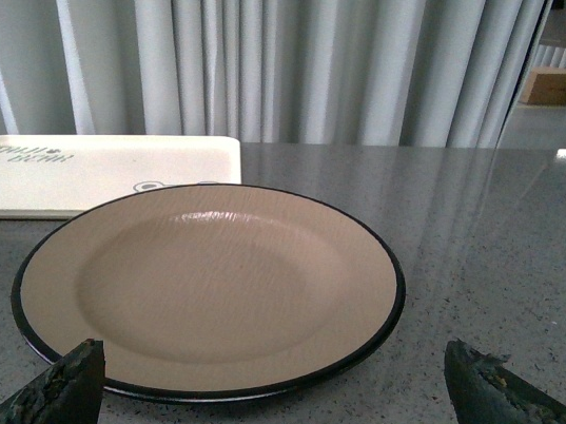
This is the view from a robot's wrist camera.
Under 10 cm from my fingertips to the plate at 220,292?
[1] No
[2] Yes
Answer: [1] No
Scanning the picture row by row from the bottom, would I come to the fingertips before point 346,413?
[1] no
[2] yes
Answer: [1] no
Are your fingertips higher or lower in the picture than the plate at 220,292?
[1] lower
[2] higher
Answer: [1] lower
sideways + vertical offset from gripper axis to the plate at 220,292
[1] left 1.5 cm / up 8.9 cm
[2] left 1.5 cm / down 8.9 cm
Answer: [2] left 1.5 cm / down 8.9 cm
